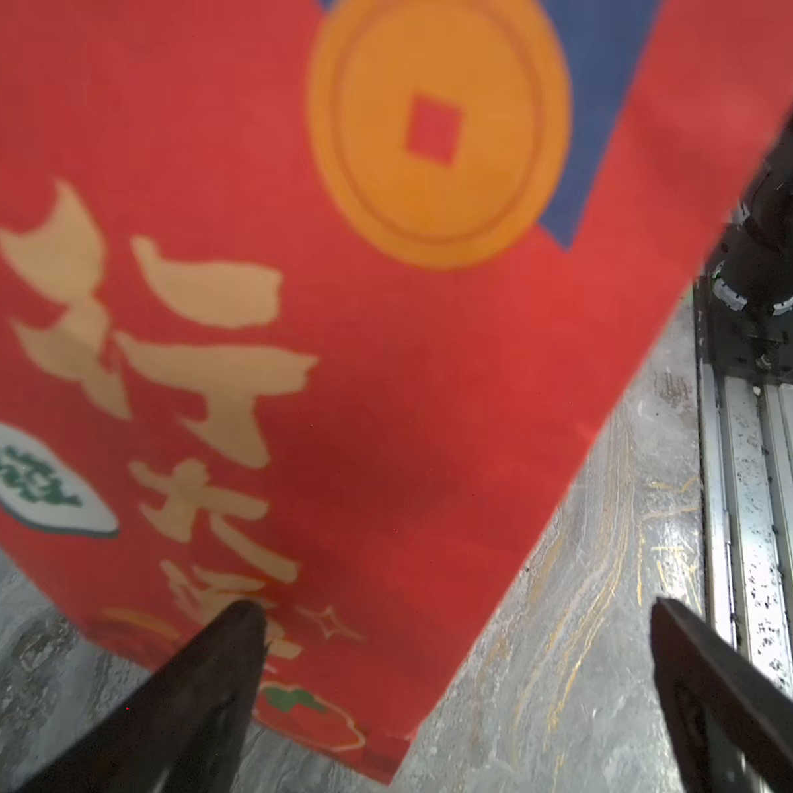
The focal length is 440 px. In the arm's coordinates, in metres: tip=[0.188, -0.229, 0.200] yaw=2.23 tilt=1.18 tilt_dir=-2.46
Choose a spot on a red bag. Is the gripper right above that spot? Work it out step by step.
Red bag: at (266, 271)
Going straight down, the gripper lands at: (458, 626)
Error right in the image ≈ -0.021 m
Error up in the image ≈ 0.023 m
Image right, in the arm's axes = (cos(yaw), sin(yaw)) = (cos(2.23), sin(2.23)) = (-0.612, 0.790)
Image up, in the arm's axes = (-sin(yaw), cos(yaw)) = (-0.790, -0.612)
Move = error right * image right + error up * image up = -0.021 * (-0.612, 0.790) + 0.023 * (-0.790, -0.612) = (-0.005, -0.031) m
Goal = tip + move = (0.188, -0.229) + (-0.005, -0.031) = (0.183, -0.260) m
Length of the move = sqrt((-0.005)^2 + (-0.031)^2) = 0.031 m
Lined up (within 0.02 m)? 0.031 >= 0.02, so no
